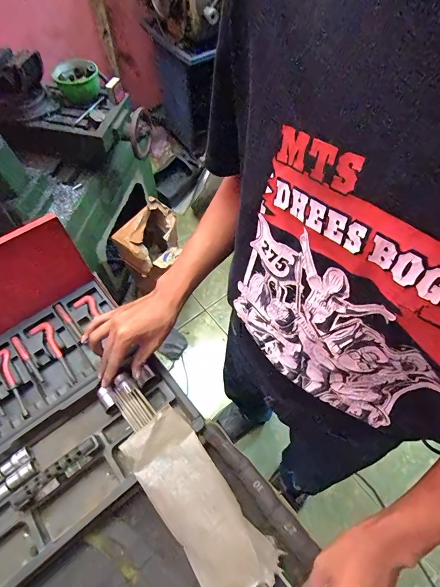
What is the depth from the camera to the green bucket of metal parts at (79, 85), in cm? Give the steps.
Edge pixels: (52, 77), (100, 77)
True size across the line of sight ~ 14.7 cm
Size in the image = 100 - 52 = 48 px
Focal length ~ 320 px
Depth = focal length * true size / size in the image = 320 * 14.7 / 48 = 98.0 cm
